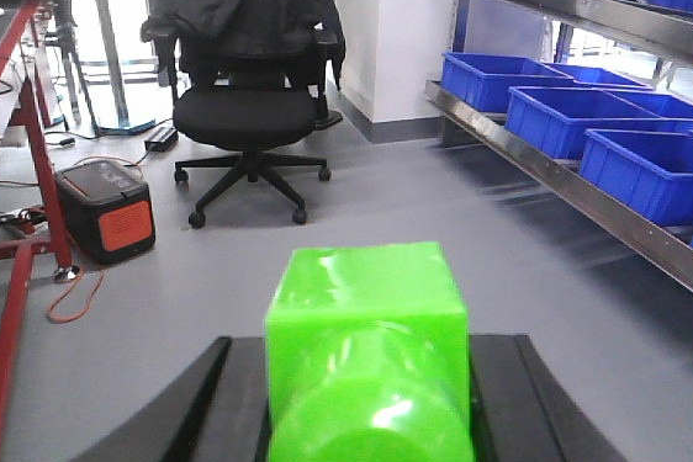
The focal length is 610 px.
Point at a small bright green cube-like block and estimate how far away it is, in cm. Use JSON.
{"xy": [364, 329], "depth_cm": 9.4}
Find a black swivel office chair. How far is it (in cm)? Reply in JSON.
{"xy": [247, 120], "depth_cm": 207.6}
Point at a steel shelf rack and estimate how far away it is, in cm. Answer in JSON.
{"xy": [598, 15], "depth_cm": 172.8}
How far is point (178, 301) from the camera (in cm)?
184.8
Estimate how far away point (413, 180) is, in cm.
259.8
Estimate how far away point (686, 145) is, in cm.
206.4
